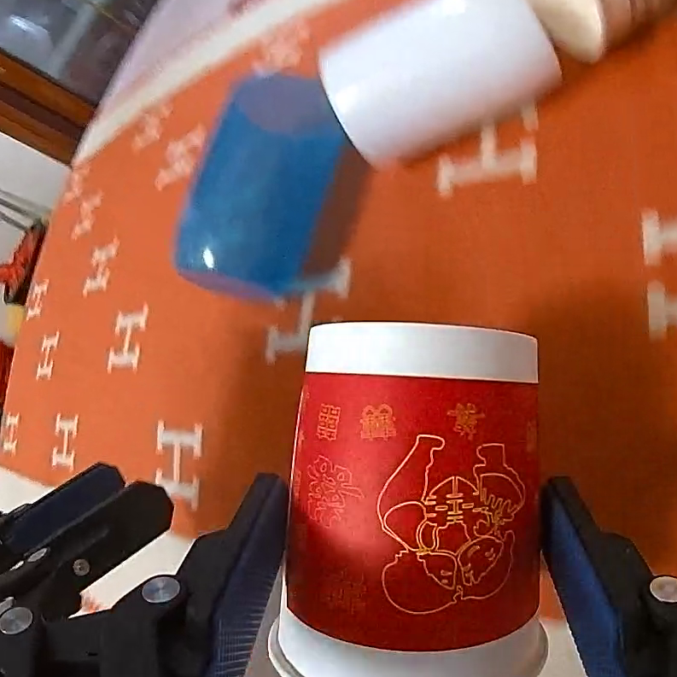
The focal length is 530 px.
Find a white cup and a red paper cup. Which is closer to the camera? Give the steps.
White cup: at (448, 64), depth ≈ 18.4 cm
Red paper cup: at (411, 600), depth ≈ 8.9 cm
Comparison: 8.9 < 18.4
Answer: red paper cup
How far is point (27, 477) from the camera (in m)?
0.396
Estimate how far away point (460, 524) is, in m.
0.092
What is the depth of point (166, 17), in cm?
55.6
